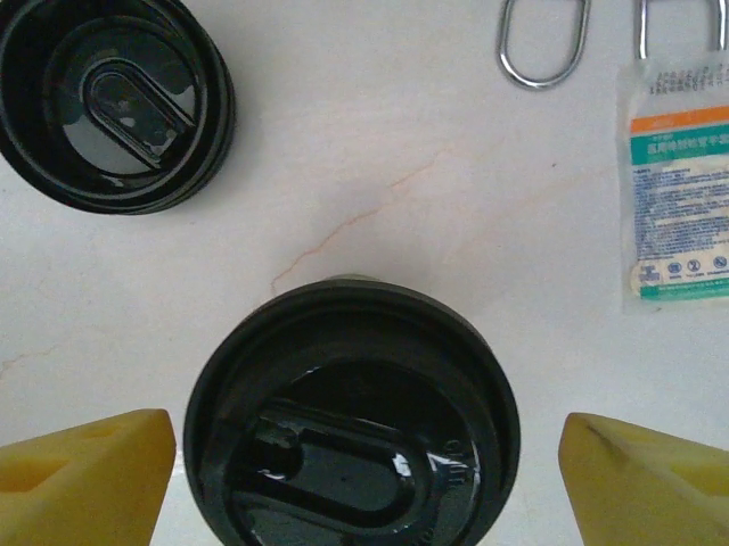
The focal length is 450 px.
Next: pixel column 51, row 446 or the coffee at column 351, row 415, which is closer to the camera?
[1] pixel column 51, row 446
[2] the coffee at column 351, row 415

1

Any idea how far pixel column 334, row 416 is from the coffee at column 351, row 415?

0.4 cm

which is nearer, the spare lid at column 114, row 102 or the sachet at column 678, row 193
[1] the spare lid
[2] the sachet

1

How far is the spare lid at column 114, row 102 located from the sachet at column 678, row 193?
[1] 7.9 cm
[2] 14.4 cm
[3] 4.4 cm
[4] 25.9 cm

4

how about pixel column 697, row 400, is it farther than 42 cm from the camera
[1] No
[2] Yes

1

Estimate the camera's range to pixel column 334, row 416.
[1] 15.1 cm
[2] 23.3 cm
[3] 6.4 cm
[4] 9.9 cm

4

